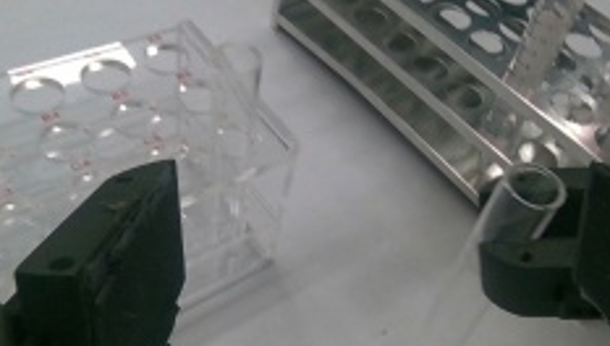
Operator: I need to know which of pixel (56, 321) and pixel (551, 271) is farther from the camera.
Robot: pixel (551, 271)
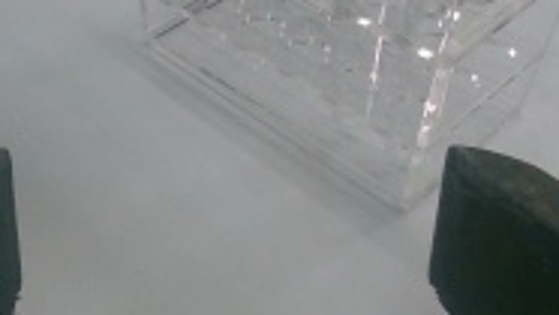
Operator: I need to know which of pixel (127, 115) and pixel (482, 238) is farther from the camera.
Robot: pixel (127, 115)
